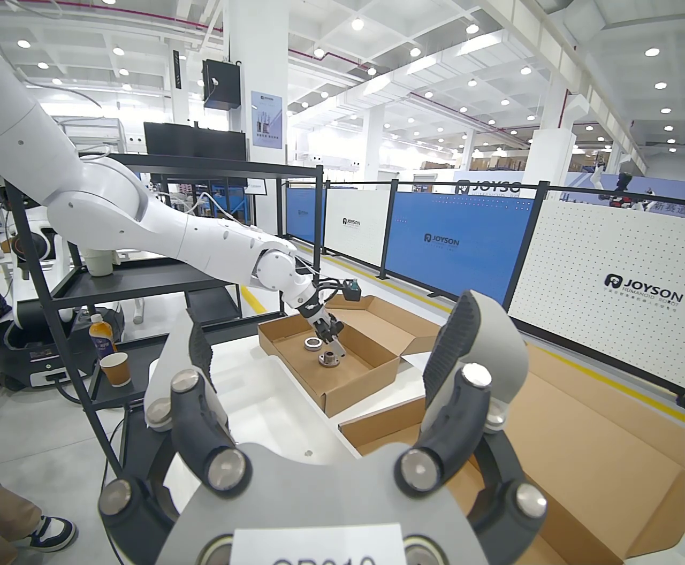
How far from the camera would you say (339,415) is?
19.58 inches

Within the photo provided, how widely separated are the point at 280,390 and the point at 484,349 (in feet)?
1.67

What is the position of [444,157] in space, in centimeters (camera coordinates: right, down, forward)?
(257.0, -277.0, 592.4)

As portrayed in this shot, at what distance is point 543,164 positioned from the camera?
296.7 centimetres

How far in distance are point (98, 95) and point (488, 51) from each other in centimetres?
630.4

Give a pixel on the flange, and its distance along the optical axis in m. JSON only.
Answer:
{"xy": [327, 359], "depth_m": 0.617}

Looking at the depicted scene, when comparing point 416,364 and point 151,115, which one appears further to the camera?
point 151,115

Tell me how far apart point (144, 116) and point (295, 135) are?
2.93m

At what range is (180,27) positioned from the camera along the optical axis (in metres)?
2.97

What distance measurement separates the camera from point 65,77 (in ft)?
12.56

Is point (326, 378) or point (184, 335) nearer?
point (184, 335)

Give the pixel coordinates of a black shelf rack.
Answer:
[161,277]

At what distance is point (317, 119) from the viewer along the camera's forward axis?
565.8 cm

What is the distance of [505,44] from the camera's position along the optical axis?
9.172 feet

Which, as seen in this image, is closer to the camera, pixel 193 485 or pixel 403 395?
pixel 193 485

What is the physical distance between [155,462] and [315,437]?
0.42 metres

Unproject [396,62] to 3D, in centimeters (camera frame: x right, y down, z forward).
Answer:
(100.0, -349.8, 405.1)

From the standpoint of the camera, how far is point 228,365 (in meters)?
0.59

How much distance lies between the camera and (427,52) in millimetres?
3603
